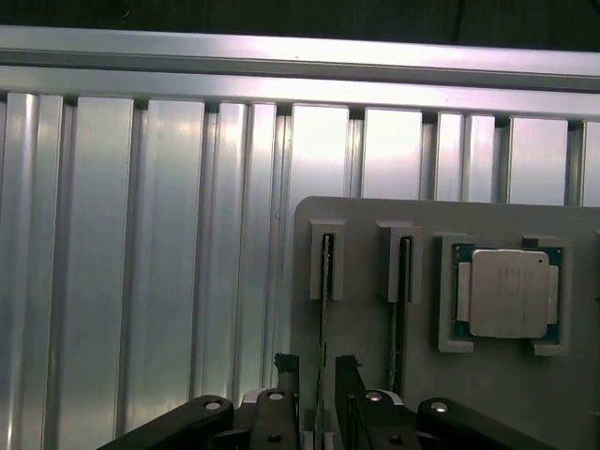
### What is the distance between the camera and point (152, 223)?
About 20.2 cm.

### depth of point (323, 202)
About 19.5 cm from the camera.

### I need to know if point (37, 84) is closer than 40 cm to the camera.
Yep.

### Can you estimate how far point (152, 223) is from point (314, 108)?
Best guess: 10.9 cm.

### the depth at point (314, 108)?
That's 20.2 cm.

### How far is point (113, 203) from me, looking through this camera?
About 20.2 cm.

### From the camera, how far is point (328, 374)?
Maybe 19.0 cm.

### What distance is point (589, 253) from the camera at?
Roughly 19.1 cm from the viewpoint.

